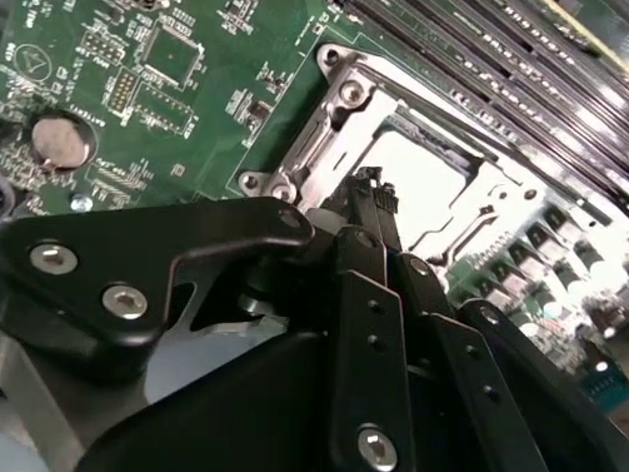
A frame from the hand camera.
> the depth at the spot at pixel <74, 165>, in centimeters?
18.5 centimeters
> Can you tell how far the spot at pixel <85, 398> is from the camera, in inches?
2.7 inches
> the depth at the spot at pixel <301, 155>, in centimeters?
17.9 centimeters
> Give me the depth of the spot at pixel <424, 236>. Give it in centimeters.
19.6 centimeters
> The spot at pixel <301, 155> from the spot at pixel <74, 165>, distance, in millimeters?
85 millimeters
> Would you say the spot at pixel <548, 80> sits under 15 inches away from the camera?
yes
